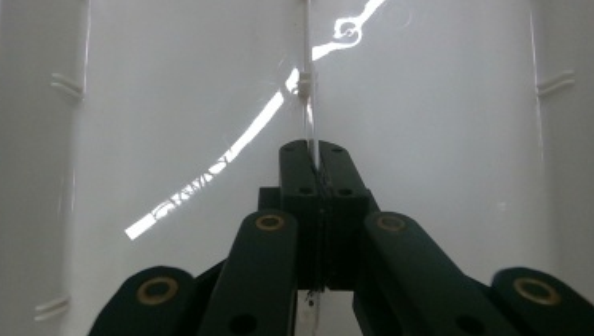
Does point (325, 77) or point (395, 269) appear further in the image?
point (325, 77)

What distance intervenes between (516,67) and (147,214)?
21.5 cm

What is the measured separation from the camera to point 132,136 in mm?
187

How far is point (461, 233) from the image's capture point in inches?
7.19

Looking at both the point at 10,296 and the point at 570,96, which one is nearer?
the point at 10,296

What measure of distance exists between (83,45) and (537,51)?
25.1 cm

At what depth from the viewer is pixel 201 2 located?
0.193 metres

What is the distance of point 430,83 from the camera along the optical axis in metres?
0.190

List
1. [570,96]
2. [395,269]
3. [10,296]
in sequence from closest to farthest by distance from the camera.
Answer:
[395,269]
[10,296]
[570,96]

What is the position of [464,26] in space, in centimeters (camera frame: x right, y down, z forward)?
(9.2, -7.8, 19.3)

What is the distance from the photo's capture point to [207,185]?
0.184 meters

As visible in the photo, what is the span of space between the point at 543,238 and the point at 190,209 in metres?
0.189

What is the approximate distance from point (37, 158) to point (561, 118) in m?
0.266

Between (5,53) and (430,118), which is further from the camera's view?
(430,118)

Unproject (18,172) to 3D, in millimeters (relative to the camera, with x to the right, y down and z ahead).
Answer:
(-128, 2, 155)

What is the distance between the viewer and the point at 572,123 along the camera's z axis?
0.585 ft

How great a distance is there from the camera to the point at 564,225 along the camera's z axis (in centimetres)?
18.0

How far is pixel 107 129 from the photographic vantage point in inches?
7.37

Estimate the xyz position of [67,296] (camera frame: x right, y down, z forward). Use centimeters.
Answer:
(-12.2, 6.8, 17.7)

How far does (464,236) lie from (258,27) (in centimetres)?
15.8

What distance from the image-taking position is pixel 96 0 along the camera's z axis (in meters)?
0.194

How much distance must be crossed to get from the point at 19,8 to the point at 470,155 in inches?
9.15

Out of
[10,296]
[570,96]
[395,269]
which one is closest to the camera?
[395,269]
